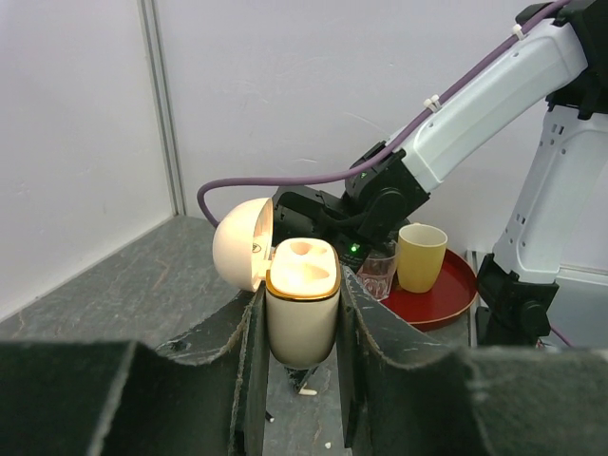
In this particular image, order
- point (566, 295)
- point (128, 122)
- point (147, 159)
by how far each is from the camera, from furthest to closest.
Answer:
point (147, 159)
point (128, 122)
point (566, 295)

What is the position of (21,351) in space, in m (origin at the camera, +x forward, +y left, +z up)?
(0.033, 0.026, -0.011)

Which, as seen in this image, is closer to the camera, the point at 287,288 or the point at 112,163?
the point at 287,288

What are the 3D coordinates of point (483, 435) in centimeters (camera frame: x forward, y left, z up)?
(3.2, -1.5, -1.8)

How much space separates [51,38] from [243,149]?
40.1cm

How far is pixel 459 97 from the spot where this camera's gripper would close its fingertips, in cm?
27.8

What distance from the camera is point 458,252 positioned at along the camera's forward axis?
809 millimetres

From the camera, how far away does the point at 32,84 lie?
61.0 cm

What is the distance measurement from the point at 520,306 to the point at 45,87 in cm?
80.3

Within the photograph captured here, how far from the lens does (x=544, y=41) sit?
0.312 m

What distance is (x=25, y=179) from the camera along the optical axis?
62.4 cm

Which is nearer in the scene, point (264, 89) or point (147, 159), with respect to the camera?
point (264, 89)

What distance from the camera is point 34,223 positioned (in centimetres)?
64.9

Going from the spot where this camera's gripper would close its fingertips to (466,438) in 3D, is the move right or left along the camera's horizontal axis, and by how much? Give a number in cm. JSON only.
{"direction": "right", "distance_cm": 1.7}

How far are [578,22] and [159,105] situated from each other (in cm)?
82.4

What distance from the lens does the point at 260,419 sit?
9.6 cm

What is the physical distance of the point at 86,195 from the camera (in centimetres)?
74.0

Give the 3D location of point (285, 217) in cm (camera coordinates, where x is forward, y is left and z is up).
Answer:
(36.7, 2.4, 1.2)

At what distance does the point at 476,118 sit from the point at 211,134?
2.234 ft

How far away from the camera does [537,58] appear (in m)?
0.316

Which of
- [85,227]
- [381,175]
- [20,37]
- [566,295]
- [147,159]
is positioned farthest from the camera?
[147,159]

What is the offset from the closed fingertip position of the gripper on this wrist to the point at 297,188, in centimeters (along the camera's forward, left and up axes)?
(22.9, 1.0, 6.0)

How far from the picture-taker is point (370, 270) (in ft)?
2.025

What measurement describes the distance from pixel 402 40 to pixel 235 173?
1.541 feet

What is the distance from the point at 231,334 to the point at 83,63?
0.801 m

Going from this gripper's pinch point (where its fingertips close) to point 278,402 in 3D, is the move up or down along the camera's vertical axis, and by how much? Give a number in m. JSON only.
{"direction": "down", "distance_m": 0.195}

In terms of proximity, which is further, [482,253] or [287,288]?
[482,253]
